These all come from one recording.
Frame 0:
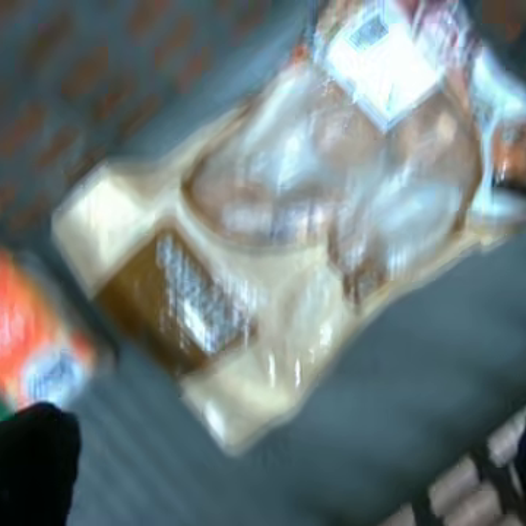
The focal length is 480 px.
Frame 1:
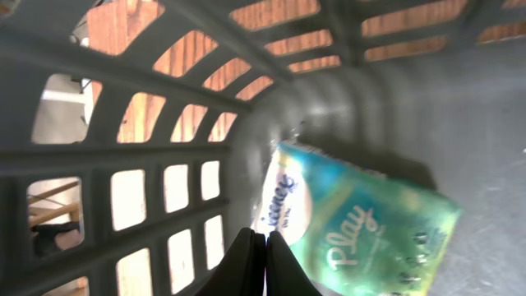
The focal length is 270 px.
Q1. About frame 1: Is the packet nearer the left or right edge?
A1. Right.

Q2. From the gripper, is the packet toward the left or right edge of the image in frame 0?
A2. Left.

